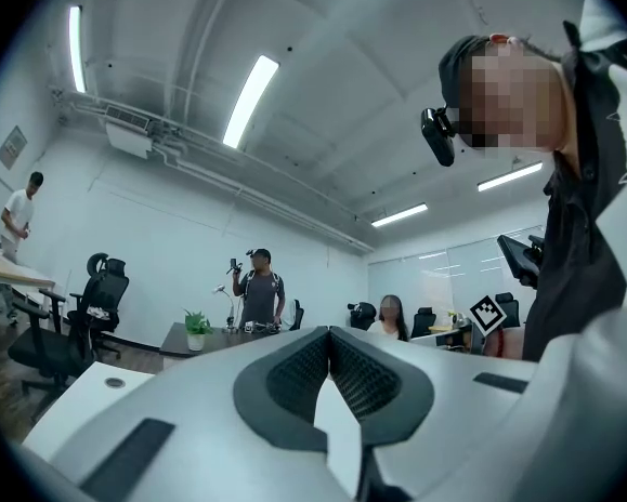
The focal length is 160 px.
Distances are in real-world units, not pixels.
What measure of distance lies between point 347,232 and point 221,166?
141.27 inches

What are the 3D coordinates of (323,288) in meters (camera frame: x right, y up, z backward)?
(0.233, -0.920, -3.956)

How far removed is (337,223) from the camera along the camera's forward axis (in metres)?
4.56

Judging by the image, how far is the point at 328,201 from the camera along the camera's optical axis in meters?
4.11

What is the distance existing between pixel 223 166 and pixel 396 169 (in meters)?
3.63

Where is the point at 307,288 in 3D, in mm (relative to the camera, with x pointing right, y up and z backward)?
(-153, -856, -3698)

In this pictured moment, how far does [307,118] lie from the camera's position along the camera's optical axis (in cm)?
231.8

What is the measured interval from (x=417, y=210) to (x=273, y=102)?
327.8 centimetres

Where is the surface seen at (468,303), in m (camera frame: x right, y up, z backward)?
(3.096, -1.098, -2.421)

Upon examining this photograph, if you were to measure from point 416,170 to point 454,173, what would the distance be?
33.95 inches

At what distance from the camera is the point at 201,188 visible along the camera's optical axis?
2758 mm

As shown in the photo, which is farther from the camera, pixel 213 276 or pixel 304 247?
pixel 304 247

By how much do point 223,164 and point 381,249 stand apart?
14.978 feet

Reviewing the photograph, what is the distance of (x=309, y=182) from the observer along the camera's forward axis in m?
3.89

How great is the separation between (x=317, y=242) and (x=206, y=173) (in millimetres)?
2885

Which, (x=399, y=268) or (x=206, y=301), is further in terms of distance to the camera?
(x=399, y=268)

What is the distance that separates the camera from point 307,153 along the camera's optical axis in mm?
3054

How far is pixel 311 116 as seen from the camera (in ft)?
7.45

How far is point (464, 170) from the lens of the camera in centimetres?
248.8

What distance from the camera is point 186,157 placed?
2.23 m

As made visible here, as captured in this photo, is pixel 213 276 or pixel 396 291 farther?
pixel 396 291
